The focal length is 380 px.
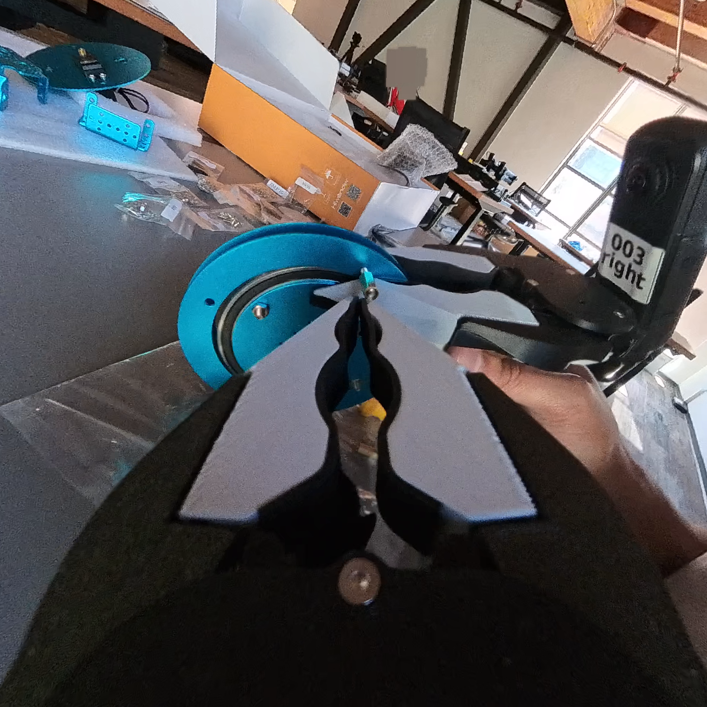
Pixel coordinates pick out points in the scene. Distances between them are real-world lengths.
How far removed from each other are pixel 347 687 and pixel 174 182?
42.9 centimetres

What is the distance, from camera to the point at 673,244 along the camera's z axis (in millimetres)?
160

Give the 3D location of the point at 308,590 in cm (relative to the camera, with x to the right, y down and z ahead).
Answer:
(-0.6, 3.1, 5.2)

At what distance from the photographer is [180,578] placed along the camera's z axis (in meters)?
0.06

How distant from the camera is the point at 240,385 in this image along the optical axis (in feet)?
0.30

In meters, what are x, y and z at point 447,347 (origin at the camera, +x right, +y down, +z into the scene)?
(0.047, -0.003, 0.185)

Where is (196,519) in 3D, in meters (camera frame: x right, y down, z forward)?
(-0.026, 0.027, 0.066)

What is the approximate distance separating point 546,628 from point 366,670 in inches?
0.90

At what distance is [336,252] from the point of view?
0.519 ft

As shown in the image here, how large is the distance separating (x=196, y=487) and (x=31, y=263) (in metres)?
0.23

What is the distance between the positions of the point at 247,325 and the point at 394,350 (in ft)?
0.29

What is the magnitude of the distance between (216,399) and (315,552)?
0.13 metres

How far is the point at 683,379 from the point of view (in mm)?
4776

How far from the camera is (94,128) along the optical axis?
1.171 ft

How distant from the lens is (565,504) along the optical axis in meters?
0.07

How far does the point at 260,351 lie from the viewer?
7.07 inches

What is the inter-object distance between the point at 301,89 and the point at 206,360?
77.0cm

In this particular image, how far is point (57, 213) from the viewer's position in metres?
0.26
